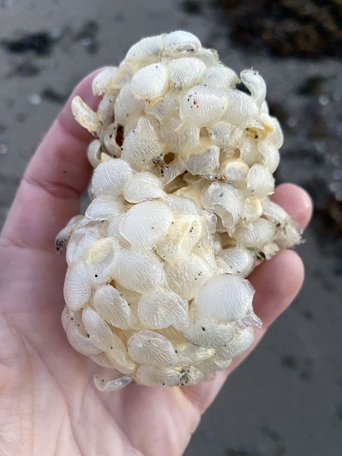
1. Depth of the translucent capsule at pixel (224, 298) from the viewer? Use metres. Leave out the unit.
0.154
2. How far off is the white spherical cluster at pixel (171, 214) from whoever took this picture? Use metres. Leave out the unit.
0.161
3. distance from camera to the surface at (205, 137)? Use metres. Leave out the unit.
0.174
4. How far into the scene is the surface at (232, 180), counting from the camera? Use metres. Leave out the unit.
0.174
